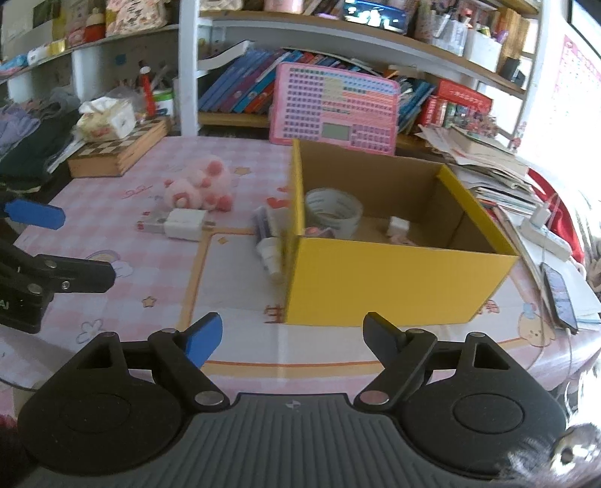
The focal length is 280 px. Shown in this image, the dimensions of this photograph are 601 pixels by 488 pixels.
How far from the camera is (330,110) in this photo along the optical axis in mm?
622

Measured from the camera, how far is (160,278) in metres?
0.31

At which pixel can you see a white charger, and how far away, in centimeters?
[186, 223], 34.7 centimeters

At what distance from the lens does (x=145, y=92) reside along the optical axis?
57.9 cm

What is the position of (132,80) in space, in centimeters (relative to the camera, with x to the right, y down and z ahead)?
(-56.4, -60.5, 74.4)

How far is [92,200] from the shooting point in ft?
1.35

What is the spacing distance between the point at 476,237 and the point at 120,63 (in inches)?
45.53

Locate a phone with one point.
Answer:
(560,297)

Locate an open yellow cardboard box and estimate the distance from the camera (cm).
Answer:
(394, 282), 23.8 cm

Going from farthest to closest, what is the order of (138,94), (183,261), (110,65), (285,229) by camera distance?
(110,65)
(138,94)
(285,229)
(183,261)

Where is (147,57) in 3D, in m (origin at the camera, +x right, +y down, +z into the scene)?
(-0.502, -0.672, 0.714)

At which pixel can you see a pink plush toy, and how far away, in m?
(199,188), 0.376 m

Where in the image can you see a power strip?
(545,233)

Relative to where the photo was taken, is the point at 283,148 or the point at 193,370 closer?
the point at 193,370

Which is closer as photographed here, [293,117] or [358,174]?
[358,174]

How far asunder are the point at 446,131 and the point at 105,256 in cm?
84.6

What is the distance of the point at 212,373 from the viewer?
0.764 feet

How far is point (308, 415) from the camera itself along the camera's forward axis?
4.9 centimetres

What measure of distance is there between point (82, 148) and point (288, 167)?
1.562ft

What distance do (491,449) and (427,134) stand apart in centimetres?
74.7

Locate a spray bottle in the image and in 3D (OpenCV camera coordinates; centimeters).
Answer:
(269, 244), at (-2.6, -0.7, 33.0)

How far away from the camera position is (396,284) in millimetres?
240

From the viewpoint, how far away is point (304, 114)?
24.51 inches
